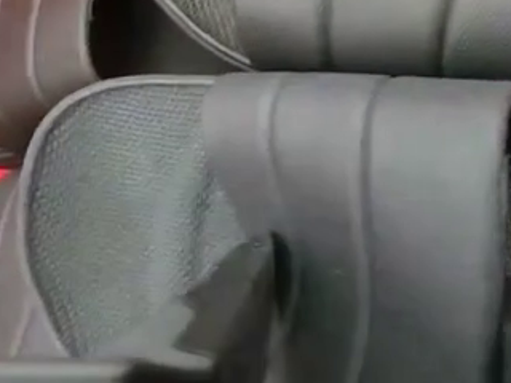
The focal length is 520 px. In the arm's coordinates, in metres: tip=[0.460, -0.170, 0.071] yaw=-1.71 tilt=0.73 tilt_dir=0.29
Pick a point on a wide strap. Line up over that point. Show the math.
Wide strap: at (358, 158)
Going straight down, the gripper lands at: (341, 252)
Offset right in the image ~ 0.011 m
Offset up in the image ~ 0.011 m
Image right, in the arm's axes = (cos(yaw), sin(yaw)) = (cos(-1.71), sin(-1.71)) = (-0.139, -0.990)
Image up, in the arm's axes = (-sin(yaw), cos(yaw)) = (0.990, -0.139)
Move = offset right * image right + offset up * image up = 0.011 * (-0.139, -0.990) + 0.011 * (0.990, -0.139) = (0.009, -0.012) m
Target = tip + move = (0.460, -0.170) + (0.009, -0.012) = (0.469, -0.182) m
Distance to move = sqrt(0.009**2 + (-0.012)**2) = 0.015 m
Lined up already (within 0.02 m)? 0.015 < 0.02, so yes
